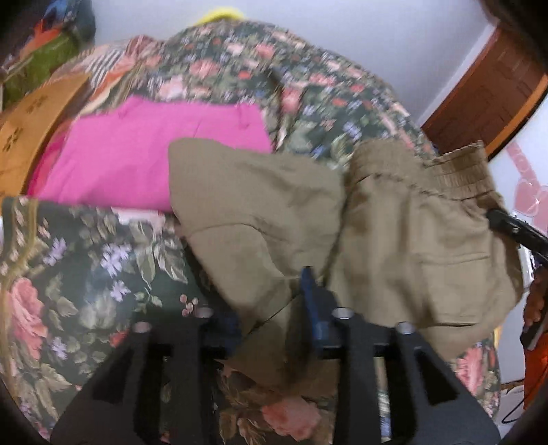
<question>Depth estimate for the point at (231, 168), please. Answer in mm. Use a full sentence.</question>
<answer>Relative to the camera, the point at (231, 168) sits at a depth of 124 millimeters.</answer>
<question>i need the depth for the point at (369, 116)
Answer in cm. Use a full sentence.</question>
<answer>The distance between the lens and the point at (369, 116) is 27.3 centimeters.</answer>
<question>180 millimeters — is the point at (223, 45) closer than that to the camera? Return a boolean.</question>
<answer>false</answer>
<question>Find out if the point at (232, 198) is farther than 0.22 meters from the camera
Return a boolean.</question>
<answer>false</answer>
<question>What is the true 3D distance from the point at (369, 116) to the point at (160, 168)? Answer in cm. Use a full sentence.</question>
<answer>distance from the point at (369, 116) to the point at (160, 168) is roughly 29.5 centimeters</answer>
